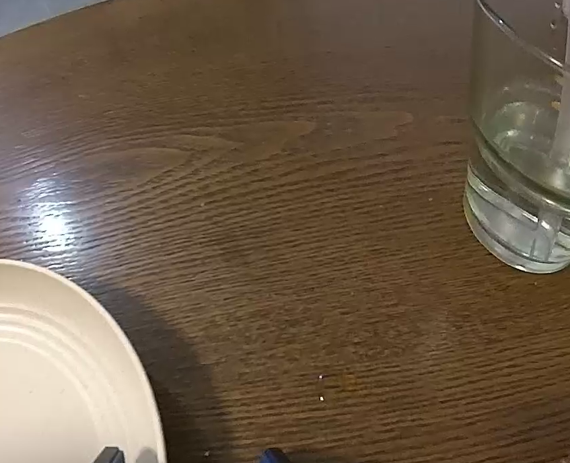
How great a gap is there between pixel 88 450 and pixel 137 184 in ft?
0.454

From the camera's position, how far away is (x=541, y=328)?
189 mm

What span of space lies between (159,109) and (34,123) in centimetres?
8.7

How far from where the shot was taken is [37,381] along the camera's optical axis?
0.178 m

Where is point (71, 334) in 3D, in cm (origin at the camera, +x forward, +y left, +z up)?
(18.6, 8.6, -4.0)

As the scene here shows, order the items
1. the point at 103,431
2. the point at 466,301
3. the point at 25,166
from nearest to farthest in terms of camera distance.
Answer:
the point at 103,431
the point at 466,301
the point at 25,166

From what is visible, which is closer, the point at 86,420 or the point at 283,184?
the point at 86,420

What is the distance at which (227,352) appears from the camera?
0.626 ft

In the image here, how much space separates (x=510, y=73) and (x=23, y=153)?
264mm

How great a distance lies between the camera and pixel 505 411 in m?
0.170

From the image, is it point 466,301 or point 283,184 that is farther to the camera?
point 283,184

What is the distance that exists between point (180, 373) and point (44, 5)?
2612 millimetres

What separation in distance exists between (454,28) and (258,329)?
0.849ft

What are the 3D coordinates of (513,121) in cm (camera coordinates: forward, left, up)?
(15.3, -7.7, 4.0)

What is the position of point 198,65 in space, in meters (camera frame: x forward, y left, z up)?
(0.305, 0.051, 0.108)

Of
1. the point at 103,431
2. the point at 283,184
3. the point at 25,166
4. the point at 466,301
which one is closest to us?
the point at 103,431

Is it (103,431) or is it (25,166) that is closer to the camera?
(103,431)

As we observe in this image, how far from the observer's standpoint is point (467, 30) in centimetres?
31.8

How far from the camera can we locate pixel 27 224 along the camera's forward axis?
0.789 ft

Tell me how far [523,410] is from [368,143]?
0.146 m

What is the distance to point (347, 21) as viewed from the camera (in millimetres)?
325

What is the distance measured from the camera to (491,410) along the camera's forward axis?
0.562ft

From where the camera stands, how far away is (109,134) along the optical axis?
274 mm
